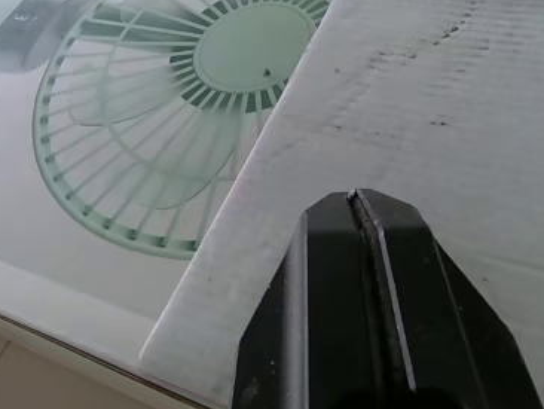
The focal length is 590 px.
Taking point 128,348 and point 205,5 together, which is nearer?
point 128,348

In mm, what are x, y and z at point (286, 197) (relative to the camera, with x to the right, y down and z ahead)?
(3, -2, 111)

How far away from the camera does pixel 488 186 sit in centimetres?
10.0

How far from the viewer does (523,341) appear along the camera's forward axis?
84 mm

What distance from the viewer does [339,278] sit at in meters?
0.076

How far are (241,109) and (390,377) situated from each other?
77 mm

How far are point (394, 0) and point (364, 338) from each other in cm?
9.3

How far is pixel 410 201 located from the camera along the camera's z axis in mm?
103

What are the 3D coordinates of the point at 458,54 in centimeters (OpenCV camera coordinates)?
(3.9, -3.1, 11.8)

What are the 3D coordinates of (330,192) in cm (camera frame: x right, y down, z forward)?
(1.1, -0.2, 10.7)

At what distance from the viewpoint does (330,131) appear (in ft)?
0.381

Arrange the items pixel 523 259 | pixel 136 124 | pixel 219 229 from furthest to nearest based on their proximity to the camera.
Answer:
1. pixel 136 124
2. pixel 219 229
3. pixel 523 259

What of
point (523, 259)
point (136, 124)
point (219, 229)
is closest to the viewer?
point (523, 259)

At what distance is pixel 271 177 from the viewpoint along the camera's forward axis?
4.50 inches

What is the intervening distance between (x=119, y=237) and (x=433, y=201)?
0.060 metres

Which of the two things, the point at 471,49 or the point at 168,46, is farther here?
the point at 168,46

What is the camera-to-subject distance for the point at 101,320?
108 mm

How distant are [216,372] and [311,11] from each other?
0.284 ft

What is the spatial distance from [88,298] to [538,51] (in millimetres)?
100

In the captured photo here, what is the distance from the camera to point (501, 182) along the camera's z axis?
100 mm

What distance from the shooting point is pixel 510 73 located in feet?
0.367

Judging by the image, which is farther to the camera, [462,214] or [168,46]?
[168,46]

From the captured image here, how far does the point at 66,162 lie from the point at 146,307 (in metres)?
0.044
